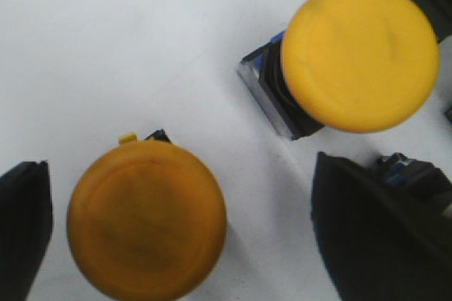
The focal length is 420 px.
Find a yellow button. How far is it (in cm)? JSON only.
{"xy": [359, 47], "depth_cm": 10.5}
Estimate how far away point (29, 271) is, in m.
0.10
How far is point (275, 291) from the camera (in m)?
0.17
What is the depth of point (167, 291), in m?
0.10
